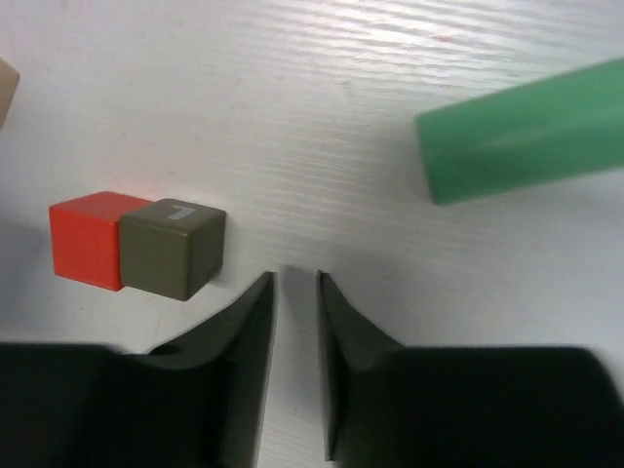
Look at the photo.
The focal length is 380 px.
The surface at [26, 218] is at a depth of 18.5 centimetres.
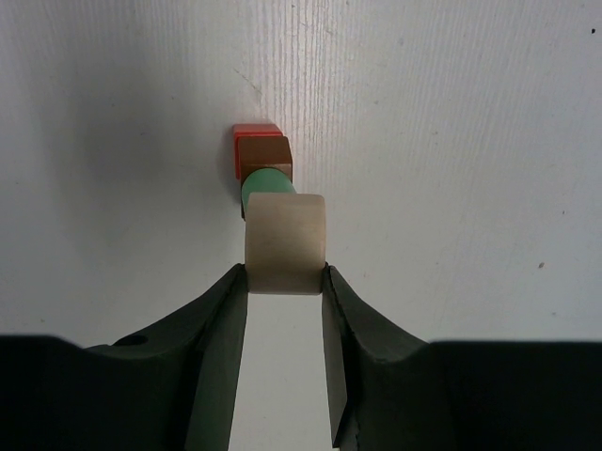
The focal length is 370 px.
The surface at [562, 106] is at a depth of 28.4 centimetres.
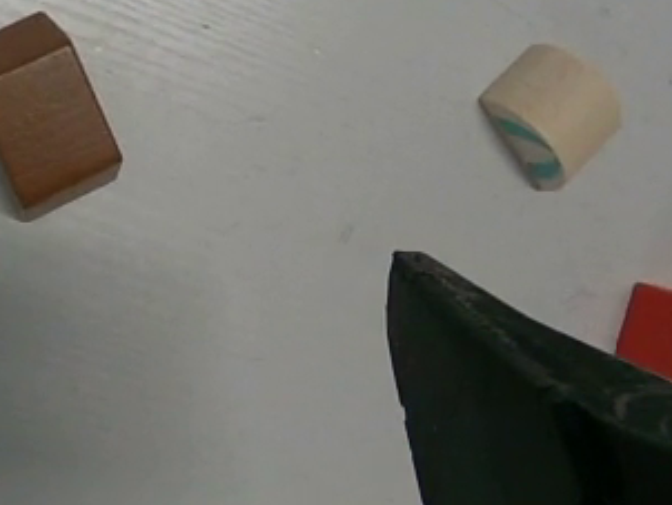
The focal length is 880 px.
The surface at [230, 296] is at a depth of 27.4 centimetres.
